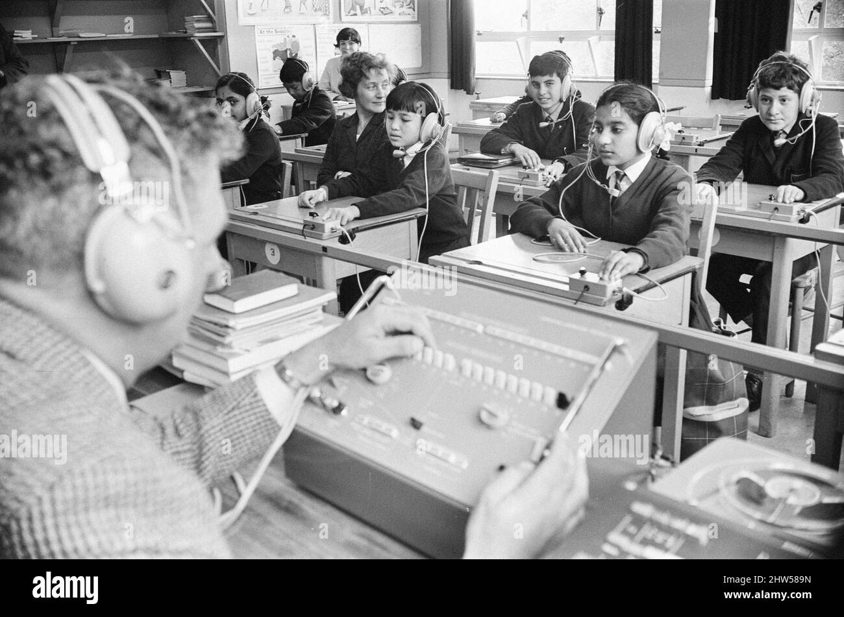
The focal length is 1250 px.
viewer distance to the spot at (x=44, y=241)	101 centimetres
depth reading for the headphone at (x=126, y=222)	102 centimetres
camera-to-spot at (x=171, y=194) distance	105 centimetres
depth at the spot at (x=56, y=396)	103 centimetres
